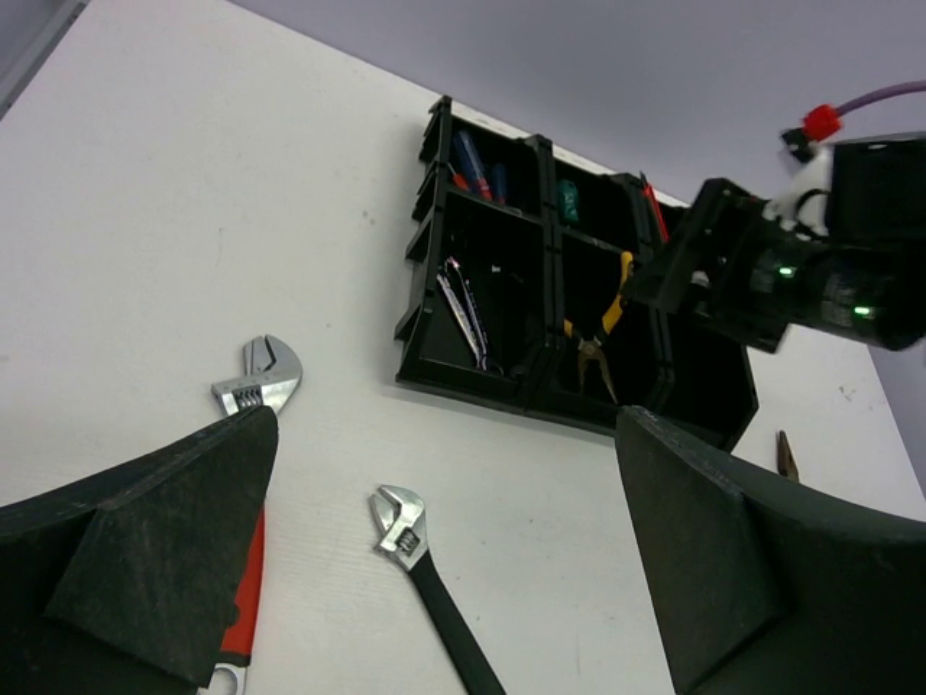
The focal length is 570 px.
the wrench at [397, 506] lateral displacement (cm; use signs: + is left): +5
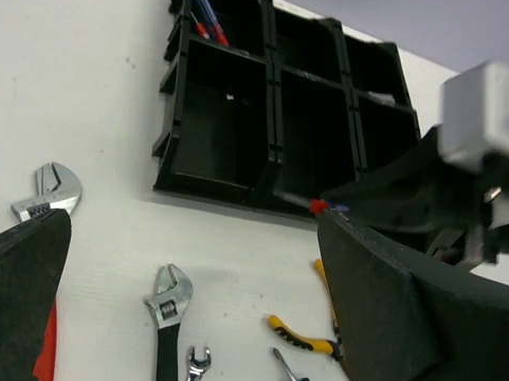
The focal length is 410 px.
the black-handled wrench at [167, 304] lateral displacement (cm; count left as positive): +3
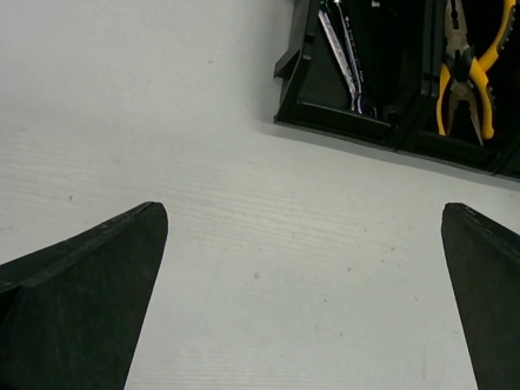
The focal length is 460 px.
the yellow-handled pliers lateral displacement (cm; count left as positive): -15
